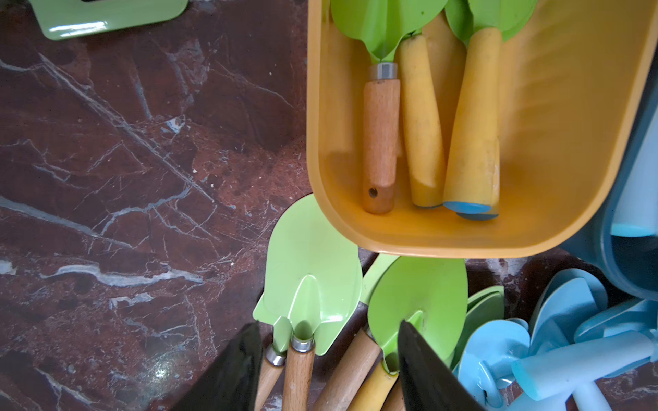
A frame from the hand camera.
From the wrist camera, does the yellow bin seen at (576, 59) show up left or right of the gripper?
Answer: right
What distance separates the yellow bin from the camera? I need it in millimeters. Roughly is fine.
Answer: 140
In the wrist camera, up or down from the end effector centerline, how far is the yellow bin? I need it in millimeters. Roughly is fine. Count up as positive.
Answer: 99
